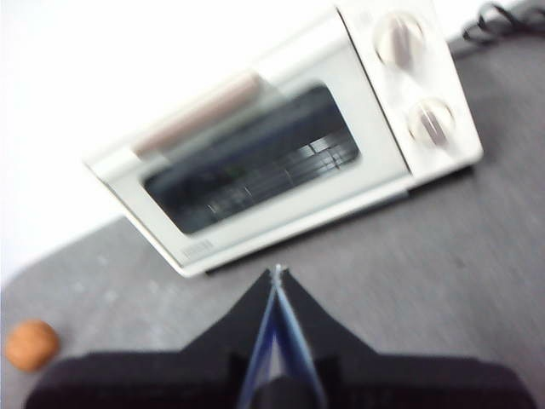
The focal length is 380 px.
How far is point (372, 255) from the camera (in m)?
0.37
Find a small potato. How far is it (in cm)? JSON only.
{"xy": [31, 344], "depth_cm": 52.0}
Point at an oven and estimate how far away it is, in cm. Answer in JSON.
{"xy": [281, 145], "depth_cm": 37.8}
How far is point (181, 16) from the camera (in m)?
0.71
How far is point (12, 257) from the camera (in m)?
1.00
